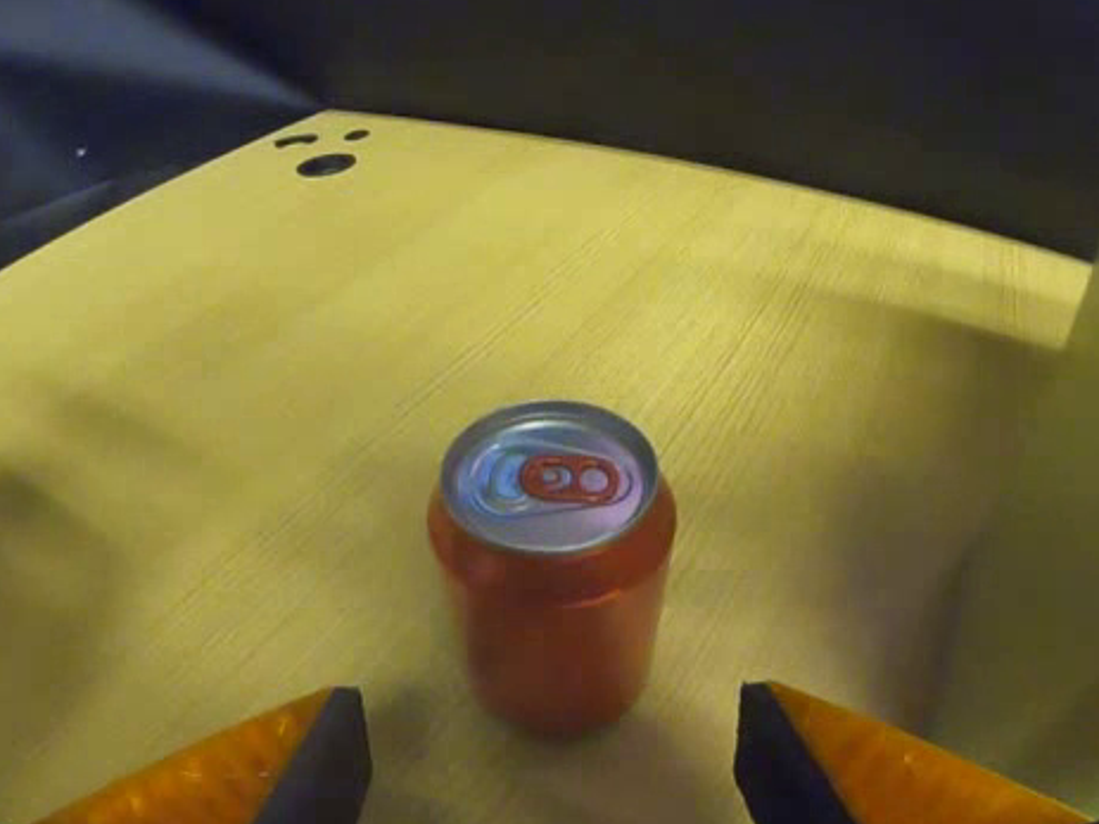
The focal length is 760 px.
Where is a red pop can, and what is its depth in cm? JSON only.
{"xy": [551, 568], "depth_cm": 16.2}
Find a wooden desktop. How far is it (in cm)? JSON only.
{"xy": [93, 457], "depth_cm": 33.6}
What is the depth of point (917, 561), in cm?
27.3
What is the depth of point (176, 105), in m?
0.712
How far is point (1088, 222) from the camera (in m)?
0.422
